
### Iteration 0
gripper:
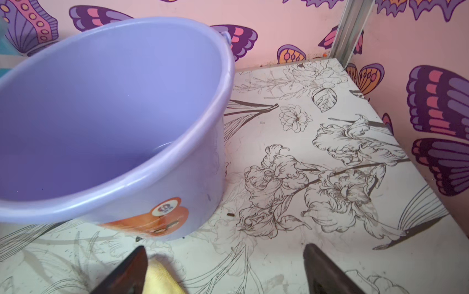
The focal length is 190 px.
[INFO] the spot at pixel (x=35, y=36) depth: 37cm
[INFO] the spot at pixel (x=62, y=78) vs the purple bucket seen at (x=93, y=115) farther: the purple bucket seen at (x=93, y=115)

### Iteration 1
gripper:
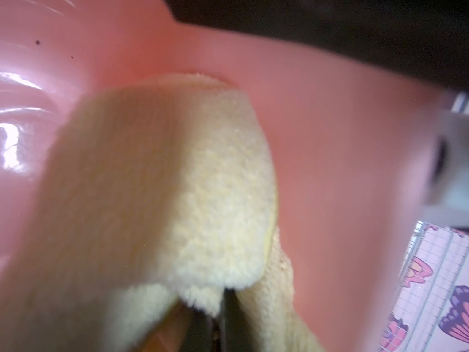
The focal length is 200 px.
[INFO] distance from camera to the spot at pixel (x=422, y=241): 50cm
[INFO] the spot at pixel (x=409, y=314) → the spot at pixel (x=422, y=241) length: 15cm

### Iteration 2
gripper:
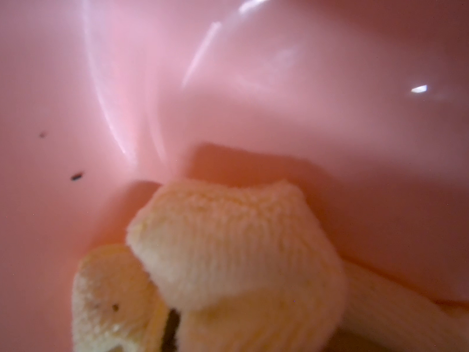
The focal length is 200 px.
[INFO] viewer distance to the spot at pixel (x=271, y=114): 6cm
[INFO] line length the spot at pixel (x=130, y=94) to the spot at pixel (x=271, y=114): 5cm

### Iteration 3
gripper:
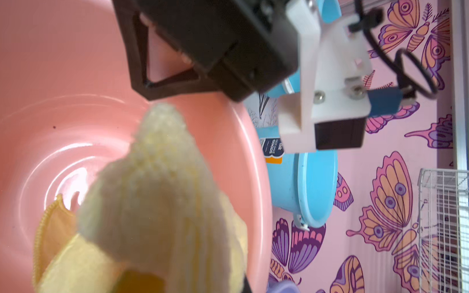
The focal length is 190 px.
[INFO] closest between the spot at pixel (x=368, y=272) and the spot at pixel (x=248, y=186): the spot at pixel (x=248, y=186)

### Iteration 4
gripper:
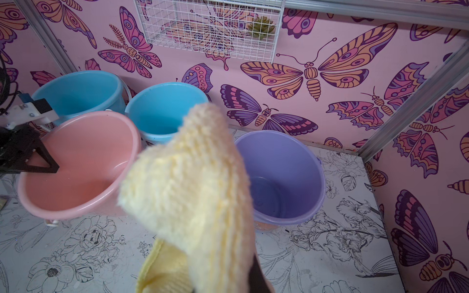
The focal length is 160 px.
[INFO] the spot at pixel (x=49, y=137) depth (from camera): 34cm
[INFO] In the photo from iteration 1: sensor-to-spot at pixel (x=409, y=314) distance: 49cm
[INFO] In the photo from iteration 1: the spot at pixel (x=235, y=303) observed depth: 7cm
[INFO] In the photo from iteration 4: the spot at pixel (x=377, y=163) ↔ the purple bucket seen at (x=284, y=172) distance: 38cm
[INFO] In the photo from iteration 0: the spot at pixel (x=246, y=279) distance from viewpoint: 21cm
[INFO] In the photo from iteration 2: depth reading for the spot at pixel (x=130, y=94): 6cm
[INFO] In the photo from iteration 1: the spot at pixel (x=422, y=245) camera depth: 50cm
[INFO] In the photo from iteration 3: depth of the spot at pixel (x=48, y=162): 18cm
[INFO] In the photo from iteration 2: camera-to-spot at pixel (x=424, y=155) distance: 6cm
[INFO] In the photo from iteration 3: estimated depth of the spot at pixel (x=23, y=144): 16cm
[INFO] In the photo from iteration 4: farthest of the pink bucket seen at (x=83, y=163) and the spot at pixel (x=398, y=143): the spot at pixel (x=398, y=143)
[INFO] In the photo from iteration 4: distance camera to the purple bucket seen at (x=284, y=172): 46cm
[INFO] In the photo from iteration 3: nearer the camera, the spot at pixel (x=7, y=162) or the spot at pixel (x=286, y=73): the spot at pixel (x=286, y=73)
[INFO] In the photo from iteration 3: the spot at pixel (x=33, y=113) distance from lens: 15cm
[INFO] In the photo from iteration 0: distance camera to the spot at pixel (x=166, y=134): 30cm
